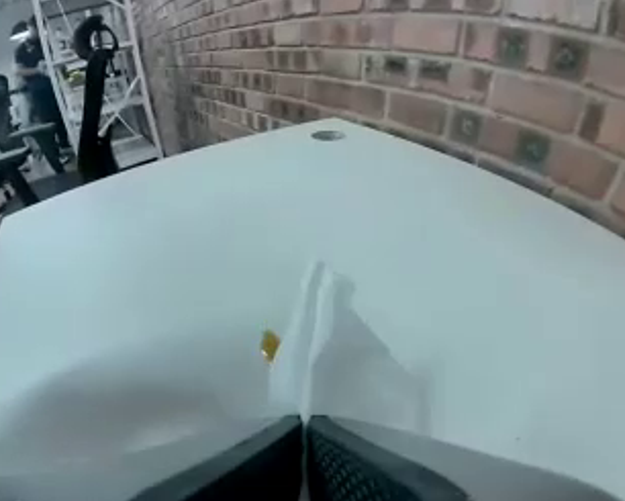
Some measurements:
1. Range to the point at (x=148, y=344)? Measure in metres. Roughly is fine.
0.18 m
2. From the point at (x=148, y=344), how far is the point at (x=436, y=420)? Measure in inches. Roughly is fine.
7 in
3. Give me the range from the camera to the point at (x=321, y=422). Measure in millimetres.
98 mm
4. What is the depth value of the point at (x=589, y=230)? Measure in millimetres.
286 mm
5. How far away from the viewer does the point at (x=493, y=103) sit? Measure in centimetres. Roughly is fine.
36 cm
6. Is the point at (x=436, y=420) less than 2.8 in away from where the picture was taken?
nope
